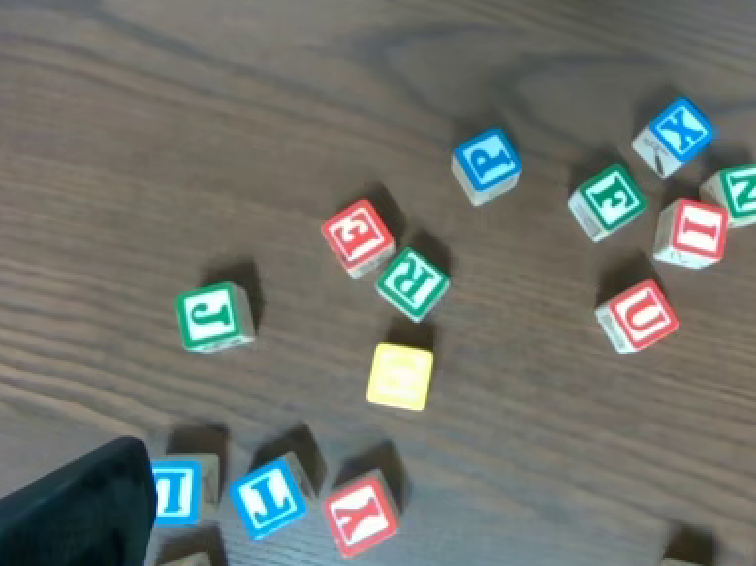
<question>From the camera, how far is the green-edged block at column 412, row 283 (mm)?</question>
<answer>343</answer>
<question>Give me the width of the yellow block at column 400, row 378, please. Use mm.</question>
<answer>31</answer>
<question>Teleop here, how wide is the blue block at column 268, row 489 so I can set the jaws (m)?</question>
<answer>0.032</answer>
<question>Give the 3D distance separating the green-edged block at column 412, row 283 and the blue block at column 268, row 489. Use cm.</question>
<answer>12.6</answer>
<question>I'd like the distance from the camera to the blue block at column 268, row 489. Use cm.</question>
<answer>32.0</answer>
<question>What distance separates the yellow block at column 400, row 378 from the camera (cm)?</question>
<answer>33.3</answer>
